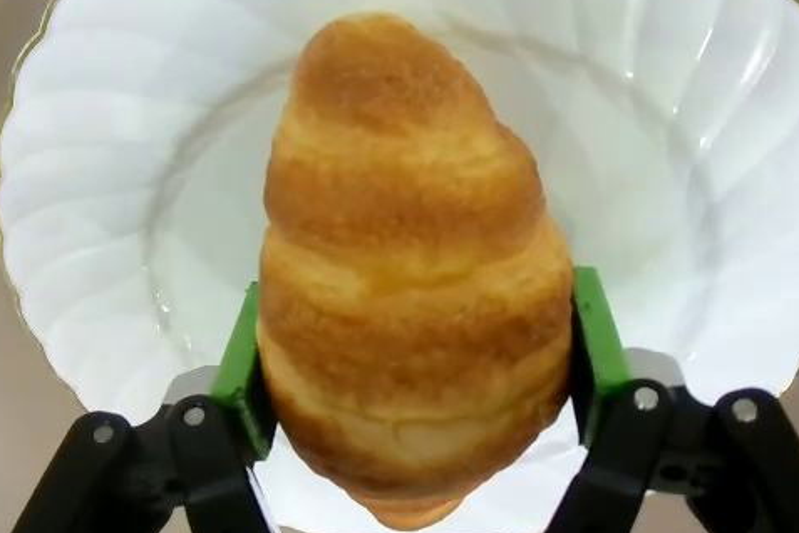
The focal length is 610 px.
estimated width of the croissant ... 0.057 metres
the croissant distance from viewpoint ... 0.098 metres
